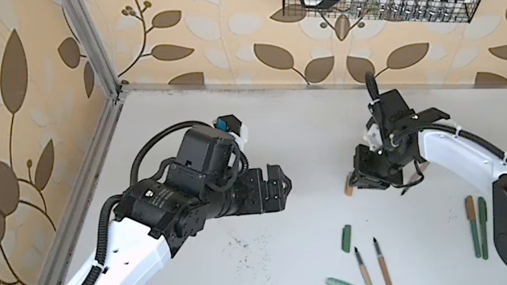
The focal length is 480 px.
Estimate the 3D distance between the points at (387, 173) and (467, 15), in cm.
34.1
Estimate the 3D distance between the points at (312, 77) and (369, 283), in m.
0.57
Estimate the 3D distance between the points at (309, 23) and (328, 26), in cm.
4.7
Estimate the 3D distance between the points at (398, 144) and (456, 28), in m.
0.50
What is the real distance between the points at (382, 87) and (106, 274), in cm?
92.6
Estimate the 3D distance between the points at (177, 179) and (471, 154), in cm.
39.3
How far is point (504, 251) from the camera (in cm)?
61.7
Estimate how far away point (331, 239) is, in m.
0.96
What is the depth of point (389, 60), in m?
1.22
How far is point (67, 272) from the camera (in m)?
0.94
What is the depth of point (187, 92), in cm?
125.1
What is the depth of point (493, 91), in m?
1.24
